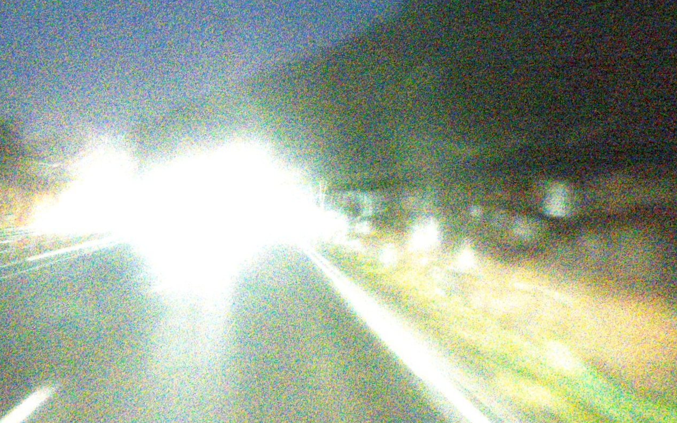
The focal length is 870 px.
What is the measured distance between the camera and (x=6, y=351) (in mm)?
8729

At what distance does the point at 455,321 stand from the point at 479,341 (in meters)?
1.23

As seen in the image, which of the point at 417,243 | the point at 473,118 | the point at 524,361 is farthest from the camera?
the point at 473,118

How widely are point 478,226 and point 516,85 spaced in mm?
16483

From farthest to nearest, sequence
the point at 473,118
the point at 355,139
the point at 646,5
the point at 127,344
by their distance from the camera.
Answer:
the point at 355,139
the point at 473,118
the point at 646,5
the point at 127,344

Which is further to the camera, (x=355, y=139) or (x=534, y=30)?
(x=355, y=139)

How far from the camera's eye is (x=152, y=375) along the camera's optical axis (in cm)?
764

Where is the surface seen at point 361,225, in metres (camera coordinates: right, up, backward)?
(0.64, -0.36, -24.75)

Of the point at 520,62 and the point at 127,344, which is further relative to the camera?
the point at 520,62

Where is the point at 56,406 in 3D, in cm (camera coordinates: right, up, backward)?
(-212, -140, -640)

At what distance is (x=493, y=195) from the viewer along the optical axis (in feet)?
37.9

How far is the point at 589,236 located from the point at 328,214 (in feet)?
88.3

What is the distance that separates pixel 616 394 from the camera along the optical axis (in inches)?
264

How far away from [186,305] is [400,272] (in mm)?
5393

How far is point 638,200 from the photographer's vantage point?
7059 millimetres

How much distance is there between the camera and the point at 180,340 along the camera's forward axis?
31.6 feet

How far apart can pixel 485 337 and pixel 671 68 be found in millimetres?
9210

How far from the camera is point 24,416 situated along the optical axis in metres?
6.12

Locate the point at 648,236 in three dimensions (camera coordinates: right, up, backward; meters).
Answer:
(2.40, -0.19, -6.91)

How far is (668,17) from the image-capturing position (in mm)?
15919

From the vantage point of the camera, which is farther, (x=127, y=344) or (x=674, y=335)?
(x=127, y=344)

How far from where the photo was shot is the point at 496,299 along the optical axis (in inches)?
414

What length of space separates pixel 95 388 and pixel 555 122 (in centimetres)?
1756
